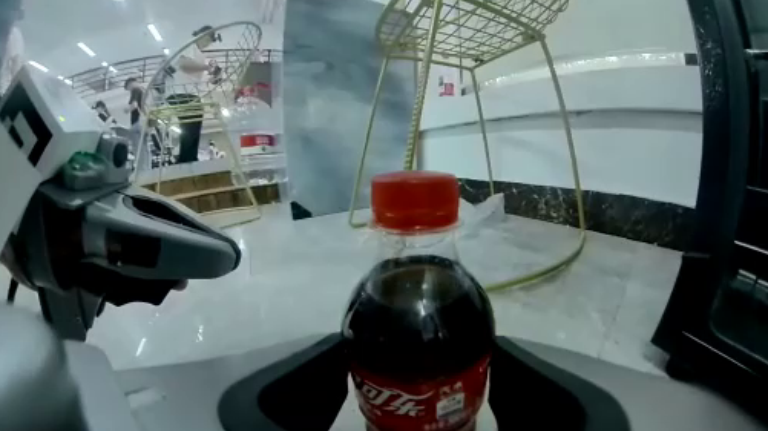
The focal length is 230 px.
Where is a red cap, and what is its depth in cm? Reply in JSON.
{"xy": [405, 200], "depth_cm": 7.8}
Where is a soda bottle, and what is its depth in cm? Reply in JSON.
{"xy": [419, 330], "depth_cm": 7.9}
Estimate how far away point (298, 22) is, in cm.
56.5
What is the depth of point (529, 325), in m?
0.22
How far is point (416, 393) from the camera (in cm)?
7.6
